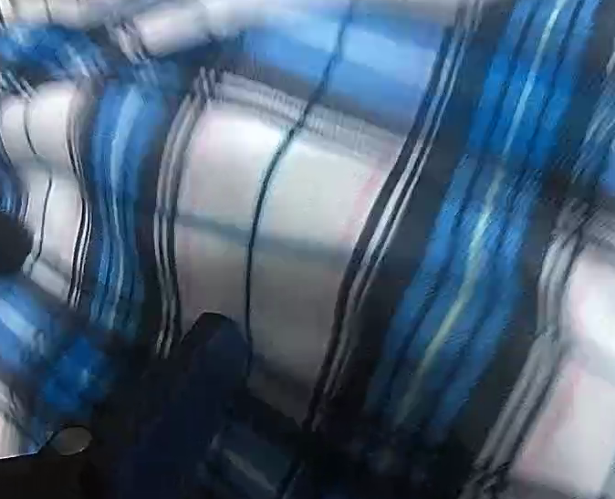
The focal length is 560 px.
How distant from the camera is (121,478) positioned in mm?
76

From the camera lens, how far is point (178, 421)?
95mm

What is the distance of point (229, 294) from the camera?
0.146 metres

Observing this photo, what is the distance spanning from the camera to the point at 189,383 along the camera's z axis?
0.101 metres

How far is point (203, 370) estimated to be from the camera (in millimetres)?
106

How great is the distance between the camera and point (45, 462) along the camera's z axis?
0.248 ft

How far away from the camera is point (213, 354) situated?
0.364 feet
